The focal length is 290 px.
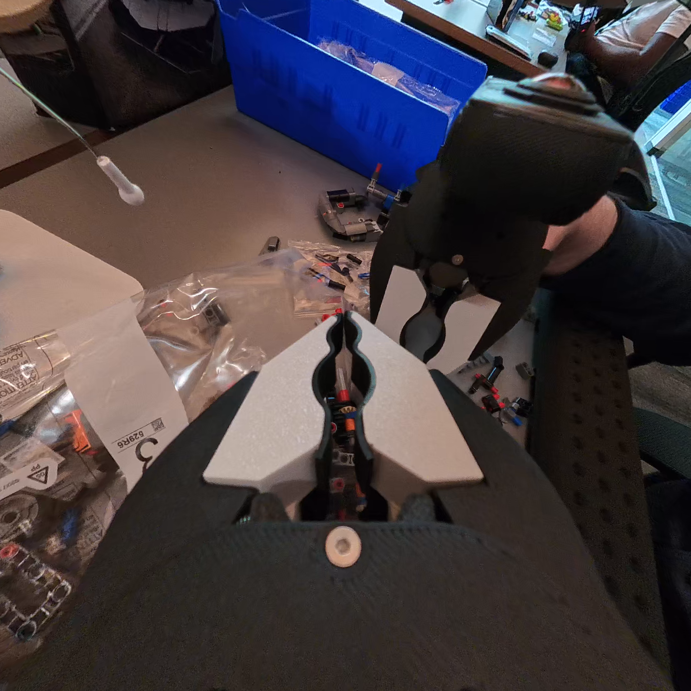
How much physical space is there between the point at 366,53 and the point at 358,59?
0.121ft

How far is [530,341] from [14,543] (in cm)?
40.6

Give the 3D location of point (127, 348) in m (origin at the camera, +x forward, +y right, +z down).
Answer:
(0.171, -0.129, 0.002)

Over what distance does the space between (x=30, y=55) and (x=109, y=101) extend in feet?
0.187

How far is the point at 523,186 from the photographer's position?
78 millimetres

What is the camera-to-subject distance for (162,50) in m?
0.321

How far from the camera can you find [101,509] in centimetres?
15.5

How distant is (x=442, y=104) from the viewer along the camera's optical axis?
1.376 feet

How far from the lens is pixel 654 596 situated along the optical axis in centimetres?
19.2

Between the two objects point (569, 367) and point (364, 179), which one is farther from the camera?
point (364, 179)

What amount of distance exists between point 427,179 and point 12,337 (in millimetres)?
283

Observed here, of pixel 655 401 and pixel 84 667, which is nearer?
pixel 84 667

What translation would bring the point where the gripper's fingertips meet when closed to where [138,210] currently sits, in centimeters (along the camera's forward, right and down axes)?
(12.3, -19.6, -11.3)

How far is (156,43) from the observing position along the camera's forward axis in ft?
1.026

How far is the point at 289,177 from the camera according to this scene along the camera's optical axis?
350 mm

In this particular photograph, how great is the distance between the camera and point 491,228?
0.153m

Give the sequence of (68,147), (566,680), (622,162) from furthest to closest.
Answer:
1. (68,147)
2. (622,162)
3. (566,680)

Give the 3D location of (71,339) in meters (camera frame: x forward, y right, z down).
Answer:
(0.170, -0.161, -0.003)

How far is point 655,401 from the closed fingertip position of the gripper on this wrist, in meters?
1.888

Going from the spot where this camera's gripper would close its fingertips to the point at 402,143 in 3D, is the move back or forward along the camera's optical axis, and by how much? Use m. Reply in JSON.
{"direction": "forward", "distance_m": 0.179}

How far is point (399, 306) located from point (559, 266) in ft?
0.571

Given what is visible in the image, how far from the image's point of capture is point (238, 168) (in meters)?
0.337

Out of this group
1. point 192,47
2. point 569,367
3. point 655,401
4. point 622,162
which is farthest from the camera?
point 655,401

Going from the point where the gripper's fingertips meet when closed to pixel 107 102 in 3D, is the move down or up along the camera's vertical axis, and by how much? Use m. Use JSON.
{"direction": "up", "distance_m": 0.237}

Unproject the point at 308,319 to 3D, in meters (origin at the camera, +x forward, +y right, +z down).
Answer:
(0.260, -0.033, -0.023)

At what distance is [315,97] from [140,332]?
0.332 m

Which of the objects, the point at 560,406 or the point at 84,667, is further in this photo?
the point at 560,406
